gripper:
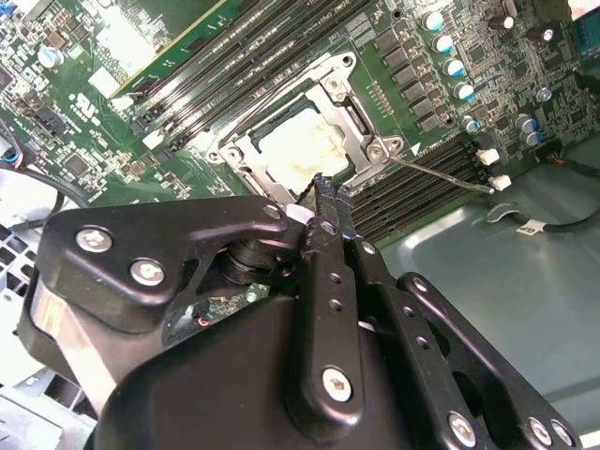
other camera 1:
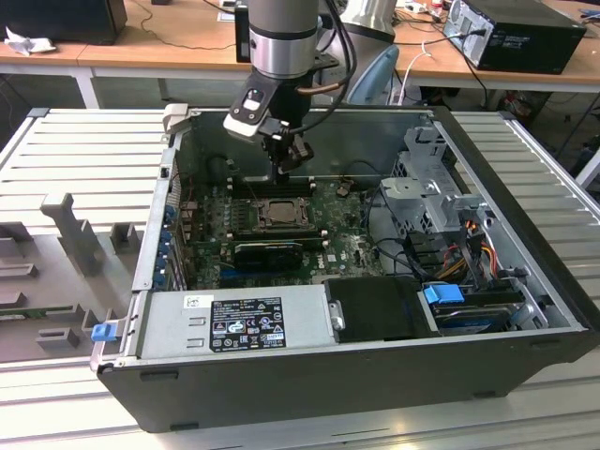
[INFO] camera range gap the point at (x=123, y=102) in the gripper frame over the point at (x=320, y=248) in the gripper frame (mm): 79
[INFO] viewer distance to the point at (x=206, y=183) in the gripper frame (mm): 235
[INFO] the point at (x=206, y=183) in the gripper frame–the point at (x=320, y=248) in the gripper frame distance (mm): 144
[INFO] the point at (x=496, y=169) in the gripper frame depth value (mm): 209
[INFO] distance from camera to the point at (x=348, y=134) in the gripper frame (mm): 210
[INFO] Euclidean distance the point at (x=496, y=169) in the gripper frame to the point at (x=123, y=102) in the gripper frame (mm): 205
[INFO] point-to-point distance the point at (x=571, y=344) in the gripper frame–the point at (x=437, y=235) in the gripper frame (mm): 105
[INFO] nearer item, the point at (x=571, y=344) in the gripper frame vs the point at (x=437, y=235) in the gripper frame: point at (x=571, y=344) in the gripper frame
